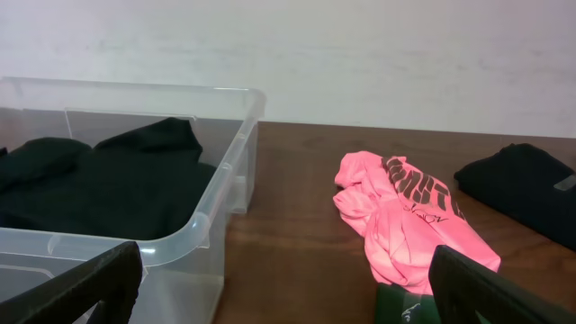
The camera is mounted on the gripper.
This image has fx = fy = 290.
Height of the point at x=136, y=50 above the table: 14 centimeters
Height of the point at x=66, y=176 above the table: 6 centimeters
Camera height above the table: 25 centimeters
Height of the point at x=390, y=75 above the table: 11 centimeters
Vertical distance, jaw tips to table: 17 centimeters
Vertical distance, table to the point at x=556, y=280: 0 centimeters
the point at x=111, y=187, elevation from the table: 6 centimeters
